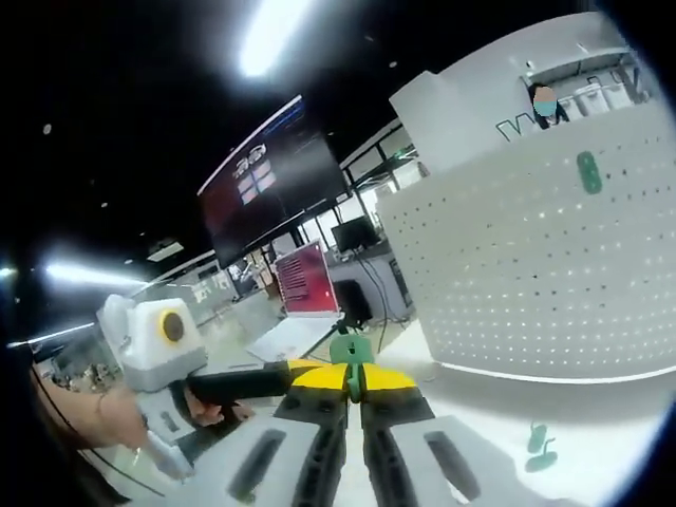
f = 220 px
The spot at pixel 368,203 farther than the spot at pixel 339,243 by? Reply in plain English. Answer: Measured from the camera, the spot at pixel 368,203 sits behind the spot at pixel 339,243 by 1.68 m.
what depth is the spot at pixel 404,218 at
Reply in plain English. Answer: The z-distance from the camera to the spot at pixel 404,218 is 0.35 m.
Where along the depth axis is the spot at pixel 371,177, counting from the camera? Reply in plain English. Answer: The range from the camera to the spot at pixel 371,177 is 4.29 m.
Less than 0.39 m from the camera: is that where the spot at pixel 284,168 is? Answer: Nope
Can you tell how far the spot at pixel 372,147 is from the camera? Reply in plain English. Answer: The distance from the camera to the spot at pixel 372,147 is 3.89 m.
